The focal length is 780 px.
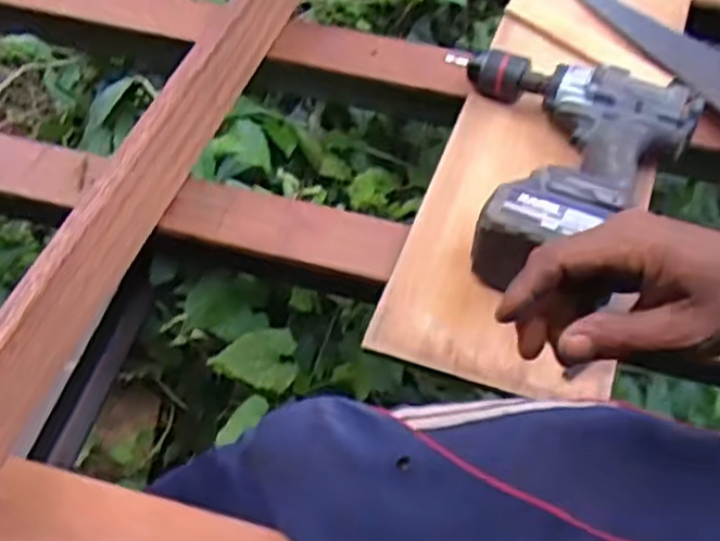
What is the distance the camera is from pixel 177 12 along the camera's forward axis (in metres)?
0.832

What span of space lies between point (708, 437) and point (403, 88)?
47.0cm

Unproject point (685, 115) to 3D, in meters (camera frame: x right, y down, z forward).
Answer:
(0.288, -0.137, 0.686)

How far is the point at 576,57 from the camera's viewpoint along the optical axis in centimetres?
81.8

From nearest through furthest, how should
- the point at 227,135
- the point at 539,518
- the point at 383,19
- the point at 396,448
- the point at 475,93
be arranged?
1. the point at 539,518
2. the point at 396,448
3. the point at 475,93
4. the point at 227,135
5. the point at 383,19

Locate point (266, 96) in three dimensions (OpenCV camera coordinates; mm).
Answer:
(-108, -201, 890)

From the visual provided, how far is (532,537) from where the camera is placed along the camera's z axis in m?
0.441

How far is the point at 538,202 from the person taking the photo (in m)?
0.594

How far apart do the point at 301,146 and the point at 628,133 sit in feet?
1.213

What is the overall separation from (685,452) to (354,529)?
0.204 meters

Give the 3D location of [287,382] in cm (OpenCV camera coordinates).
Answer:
(-7.1, 10.9, 75.8)

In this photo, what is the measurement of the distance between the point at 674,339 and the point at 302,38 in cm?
55.5

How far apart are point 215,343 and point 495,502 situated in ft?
1.390

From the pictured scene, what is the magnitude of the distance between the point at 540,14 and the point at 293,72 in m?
0.268

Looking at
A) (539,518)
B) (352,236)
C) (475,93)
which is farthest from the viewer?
(475,93)

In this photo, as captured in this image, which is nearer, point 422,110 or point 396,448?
point 396,448

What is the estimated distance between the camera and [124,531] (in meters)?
0.519

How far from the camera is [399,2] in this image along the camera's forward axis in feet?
3.012

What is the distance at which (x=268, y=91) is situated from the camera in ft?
2.938

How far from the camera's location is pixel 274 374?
753mm

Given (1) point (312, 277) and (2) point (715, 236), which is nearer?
(2) point (715, 236)

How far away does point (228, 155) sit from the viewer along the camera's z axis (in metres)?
0.833

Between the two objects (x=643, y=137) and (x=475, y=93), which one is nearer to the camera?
(x=643, y=137)
